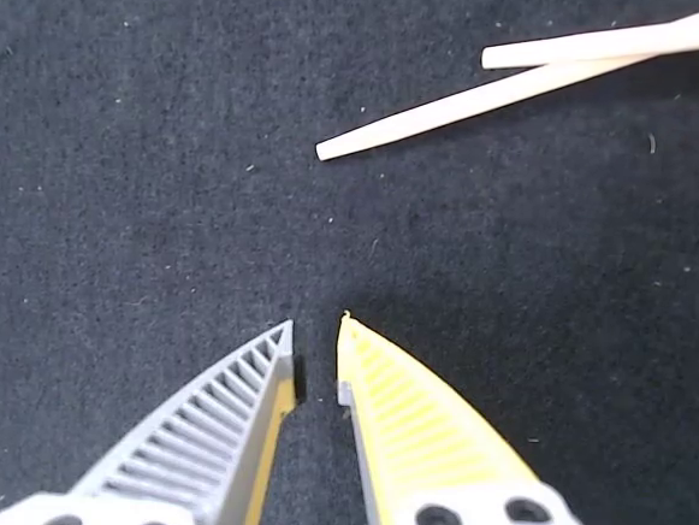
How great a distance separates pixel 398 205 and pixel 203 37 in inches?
2.64

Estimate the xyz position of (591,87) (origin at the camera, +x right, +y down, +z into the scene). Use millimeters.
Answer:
(54, -39, 125)

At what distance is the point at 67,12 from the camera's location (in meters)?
0.146

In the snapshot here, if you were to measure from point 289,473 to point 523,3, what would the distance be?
12.4 cm

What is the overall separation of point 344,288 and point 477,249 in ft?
0.106

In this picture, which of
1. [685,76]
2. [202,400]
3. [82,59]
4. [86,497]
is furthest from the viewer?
[82,59]

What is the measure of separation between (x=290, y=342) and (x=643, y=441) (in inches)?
3.12

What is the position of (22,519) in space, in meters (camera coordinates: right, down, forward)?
(-0.042, 0.033, 0.069)

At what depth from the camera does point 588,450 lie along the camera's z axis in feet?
0.406

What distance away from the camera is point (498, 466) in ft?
0.264

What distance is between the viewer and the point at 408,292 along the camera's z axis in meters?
0.130

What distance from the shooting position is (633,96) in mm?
123

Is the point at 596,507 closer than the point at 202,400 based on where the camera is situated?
No

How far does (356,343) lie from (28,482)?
0.103 m

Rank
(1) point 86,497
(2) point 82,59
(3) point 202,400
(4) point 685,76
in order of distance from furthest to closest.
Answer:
(2) point 82,59 > (4) point 685,76 > (3) point 202,400 > (1) point 86,497

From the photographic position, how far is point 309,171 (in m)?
0.134

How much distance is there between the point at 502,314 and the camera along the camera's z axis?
0.127 metres

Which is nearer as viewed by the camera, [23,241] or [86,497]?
[86,497]

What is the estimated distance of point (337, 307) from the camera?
0.133 meters

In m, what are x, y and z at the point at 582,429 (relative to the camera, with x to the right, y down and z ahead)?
(0.051, 0.037, 0.124)

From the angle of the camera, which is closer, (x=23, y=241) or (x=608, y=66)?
(x=608, y=66)

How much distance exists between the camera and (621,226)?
123 millimetres

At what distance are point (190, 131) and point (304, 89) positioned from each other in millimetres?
32
